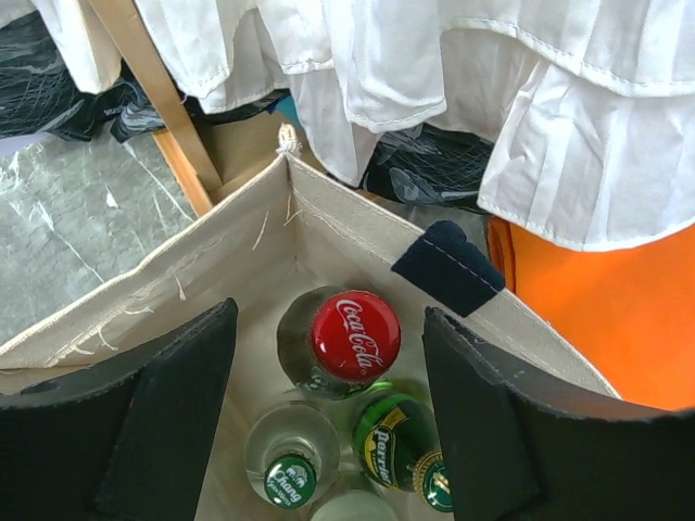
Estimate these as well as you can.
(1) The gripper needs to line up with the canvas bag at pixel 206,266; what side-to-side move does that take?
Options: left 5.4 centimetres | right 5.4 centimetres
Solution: left 5.4 centimetres
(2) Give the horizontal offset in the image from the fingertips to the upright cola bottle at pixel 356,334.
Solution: Right 0.9 centimetres.
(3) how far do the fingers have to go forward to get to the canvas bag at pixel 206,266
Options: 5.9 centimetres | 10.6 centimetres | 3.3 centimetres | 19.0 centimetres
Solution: 3.3 centimetres
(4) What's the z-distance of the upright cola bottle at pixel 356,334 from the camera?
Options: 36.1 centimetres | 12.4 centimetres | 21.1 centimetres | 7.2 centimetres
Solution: 12.4 centimetres
